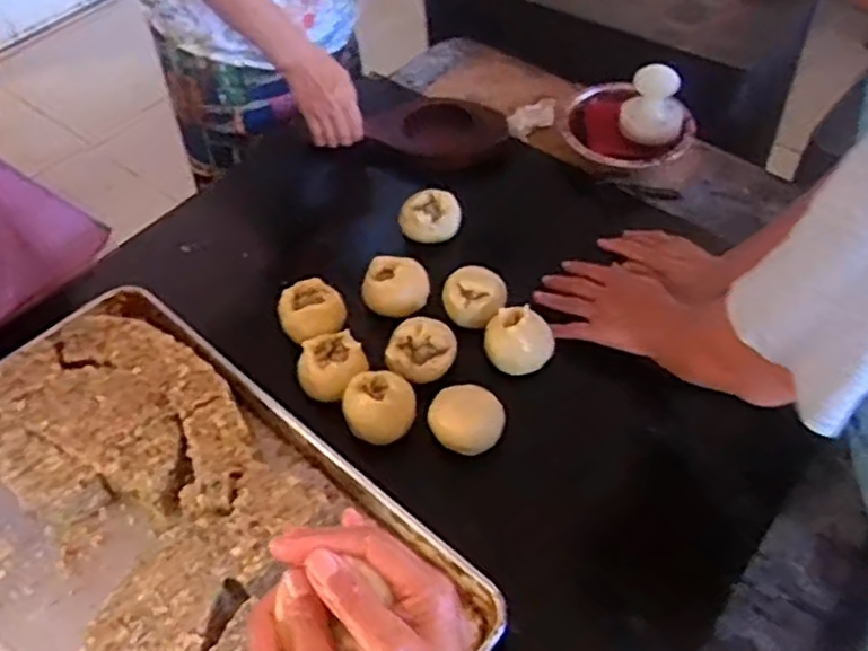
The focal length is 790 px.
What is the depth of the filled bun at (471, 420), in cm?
84.3
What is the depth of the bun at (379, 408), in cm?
84.0
